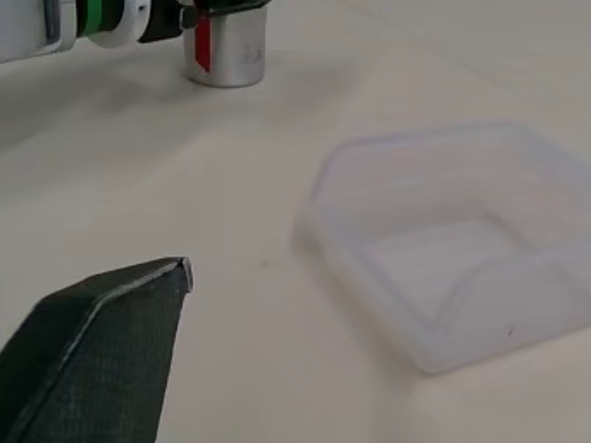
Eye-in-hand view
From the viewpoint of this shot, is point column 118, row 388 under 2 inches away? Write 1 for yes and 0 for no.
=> 0
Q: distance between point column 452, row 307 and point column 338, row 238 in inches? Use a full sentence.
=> In the real scene, point column 452, row 307 and point column 338, row 238 are separated by 3.0 inches, point to point.
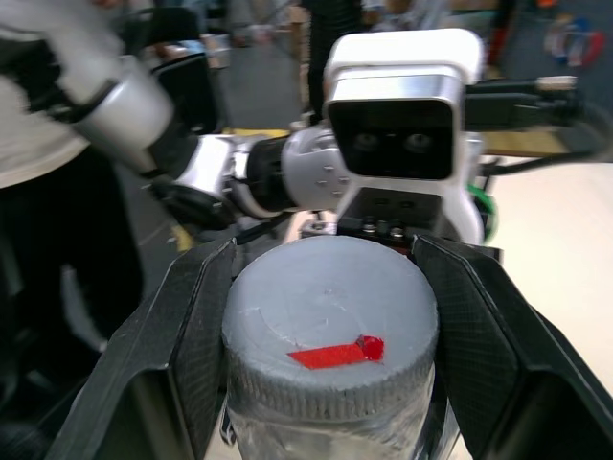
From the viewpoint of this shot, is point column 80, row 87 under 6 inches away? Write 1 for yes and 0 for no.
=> 0
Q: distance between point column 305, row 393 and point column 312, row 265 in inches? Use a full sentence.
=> In the real scene, point column 305, row 393 and point column 312, row 265 are separated by 1.3 inches, point to point.
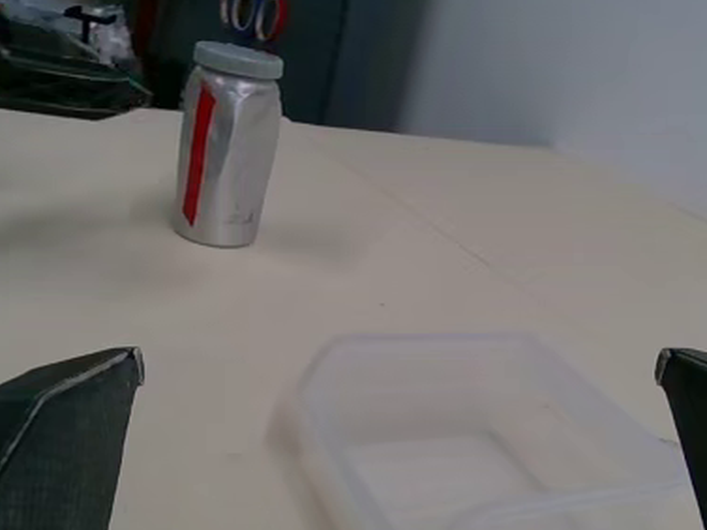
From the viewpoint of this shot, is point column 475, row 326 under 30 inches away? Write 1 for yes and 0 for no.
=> 1
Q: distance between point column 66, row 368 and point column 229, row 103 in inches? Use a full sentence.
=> In the real scene, point column 66, row 368 and point column 229, row 103 are separated by 14.1 inches, point to point.
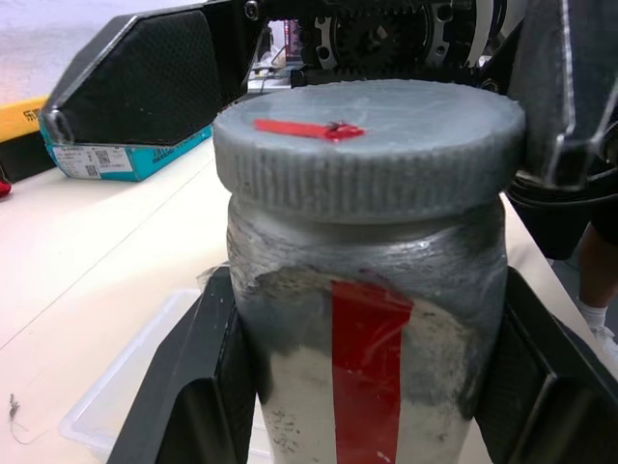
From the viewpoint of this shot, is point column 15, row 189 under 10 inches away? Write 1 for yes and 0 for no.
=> 0
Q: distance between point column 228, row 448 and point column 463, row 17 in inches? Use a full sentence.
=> In the real scene, point column 228, row 448 and point column 463, row 17 are separated by 4.7 inches, point to point.
